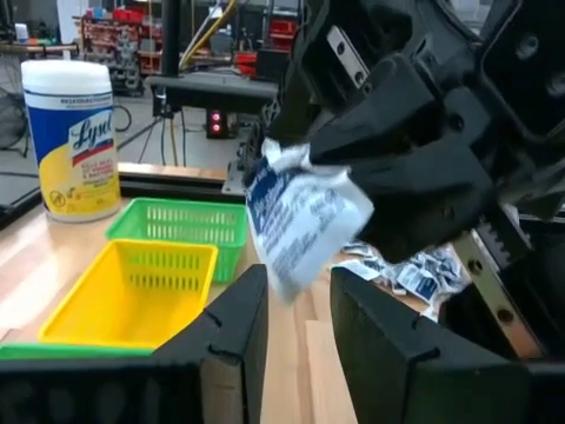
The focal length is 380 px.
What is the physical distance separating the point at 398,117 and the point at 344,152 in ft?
0.07

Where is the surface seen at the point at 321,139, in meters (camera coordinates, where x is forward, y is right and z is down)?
(0.128, 0.013, -0.024)

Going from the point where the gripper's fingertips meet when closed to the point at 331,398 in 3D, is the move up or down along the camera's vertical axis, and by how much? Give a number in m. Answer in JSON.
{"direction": "down", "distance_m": 0.131}

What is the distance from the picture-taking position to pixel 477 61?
0.13 metres

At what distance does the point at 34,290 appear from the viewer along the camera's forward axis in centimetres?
39.1

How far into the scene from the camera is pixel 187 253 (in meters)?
0.40

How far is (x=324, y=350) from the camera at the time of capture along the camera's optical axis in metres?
0.36

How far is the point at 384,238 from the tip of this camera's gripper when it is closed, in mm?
47

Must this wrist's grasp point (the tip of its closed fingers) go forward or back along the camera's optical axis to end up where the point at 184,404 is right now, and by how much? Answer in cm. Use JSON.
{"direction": "back", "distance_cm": 7.4}

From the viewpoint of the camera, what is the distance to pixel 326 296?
43.5 centimetres

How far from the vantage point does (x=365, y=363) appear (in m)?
0.08

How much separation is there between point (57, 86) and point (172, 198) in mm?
239

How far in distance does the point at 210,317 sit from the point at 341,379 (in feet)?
0.95

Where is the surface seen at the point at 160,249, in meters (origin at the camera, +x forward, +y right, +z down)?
(0.396, -0.128, 0.039)

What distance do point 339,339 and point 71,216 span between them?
1.754 feet

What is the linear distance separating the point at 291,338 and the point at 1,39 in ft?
14.70

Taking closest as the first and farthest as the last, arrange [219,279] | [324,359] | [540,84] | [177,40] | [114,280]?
[540,84]
[324,359]
[114,280]
[219,279]
[177,40]

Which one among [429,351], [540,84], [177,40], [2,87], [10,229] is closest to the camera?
[429,351]

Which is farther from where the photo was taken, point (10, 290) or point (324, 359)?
point (10, 290)

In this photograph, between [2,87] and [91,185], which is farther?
[2,87]

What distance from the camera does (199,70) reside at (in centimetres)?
115.0

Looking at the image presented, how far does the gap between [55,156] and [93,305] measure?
0.26 meters

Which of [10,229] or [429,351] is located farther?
[10,229]

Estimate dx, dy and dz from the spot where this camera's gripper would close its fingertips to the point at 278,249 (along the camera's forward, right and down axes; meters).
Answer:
(0.009, -0.007, -0.008)

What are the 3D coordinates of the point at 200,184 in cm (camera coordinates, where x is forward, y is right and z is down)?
(68.7, -14.9, -5.0)

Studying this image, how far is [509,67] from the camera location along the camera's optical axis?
12.1 centimetres

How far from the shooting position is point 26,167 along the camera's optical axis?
2.99 m
